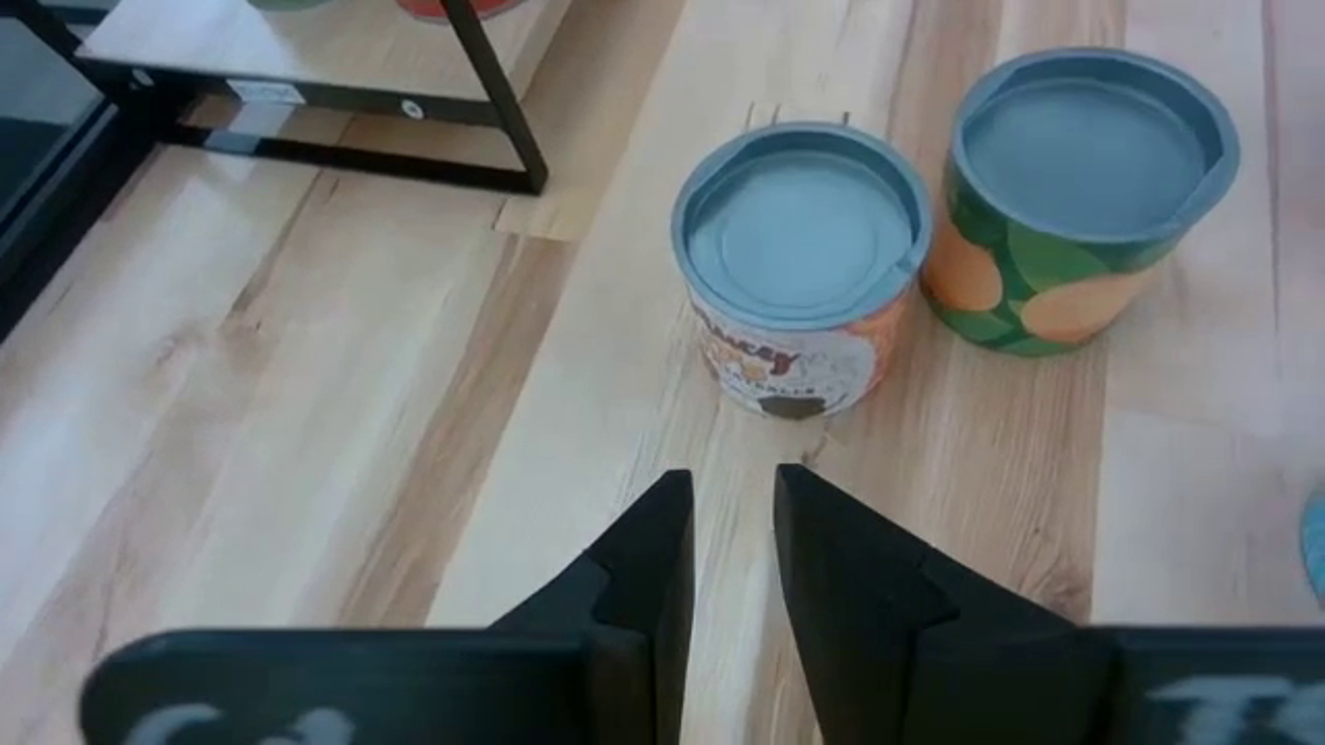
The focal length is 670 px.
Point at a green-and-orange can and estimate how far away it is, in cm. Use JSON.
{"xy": [1077, 197], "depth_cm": 16.7}
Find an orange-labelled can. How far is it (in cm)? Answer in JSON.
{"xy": [800, 261], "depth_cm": 17.3}
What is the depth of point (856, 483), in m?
0.20
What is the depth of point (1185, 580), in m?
0.17
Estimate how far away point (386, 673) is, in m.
0.04
